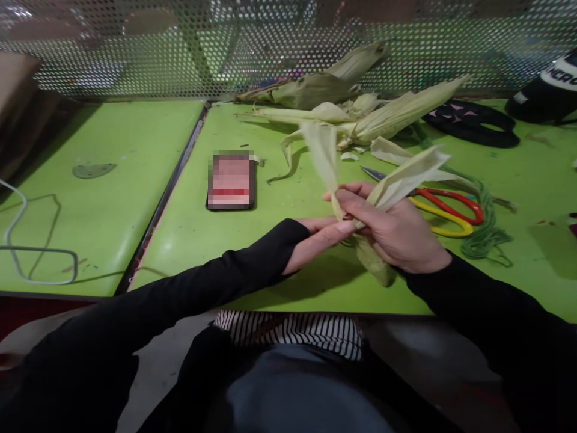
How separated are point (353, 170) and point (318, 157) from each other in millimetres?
241

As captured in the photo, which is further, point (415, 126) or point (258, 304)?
point (415, 126)

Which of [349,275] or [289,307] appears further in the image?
[349,275]

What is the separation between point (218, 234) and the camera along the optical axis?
11.08 inches

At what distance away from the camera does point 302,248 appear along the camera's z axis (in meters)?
0.17

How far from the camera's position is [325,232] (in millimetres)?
172

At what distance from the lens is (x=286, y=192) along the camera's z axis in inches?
13.10

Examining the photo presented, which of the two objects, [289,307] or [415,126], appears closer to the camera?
[289,307]

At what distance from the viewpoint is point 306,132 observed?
14.8 centimetres

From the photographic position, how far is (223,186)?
333 mm

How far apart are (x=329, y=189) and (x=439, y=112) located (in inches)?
19.74

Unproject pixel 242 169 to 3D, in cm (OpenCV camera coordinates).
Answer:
(-8.4, -11.3, 34.0)

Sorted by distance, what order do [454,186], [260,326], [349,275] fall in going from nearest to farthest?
[349,275]
[454,186]
[260,326]

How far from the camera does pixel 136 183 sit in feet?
1.08

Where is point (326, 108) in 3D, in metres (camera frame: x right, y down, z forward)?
(0.065, -0.252, 0.339)

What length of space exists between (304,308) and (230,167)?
31.0 cm

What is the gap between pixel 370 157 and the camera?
38.3 cm

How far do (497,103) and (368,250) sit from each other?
63.9cm

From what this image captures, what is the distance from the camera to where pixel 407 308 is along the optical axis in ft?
0.78

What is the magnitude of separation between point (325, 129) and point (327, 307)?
0.25 m

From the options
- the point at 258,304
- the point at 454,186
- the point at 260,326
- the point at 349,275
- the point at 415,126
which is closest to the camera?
the point at 258,304

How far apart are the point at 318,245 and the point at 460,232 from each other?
10.24 inches

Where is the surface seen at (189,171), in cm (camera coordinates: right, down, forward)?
(-19.2, -11.6, 35.3)
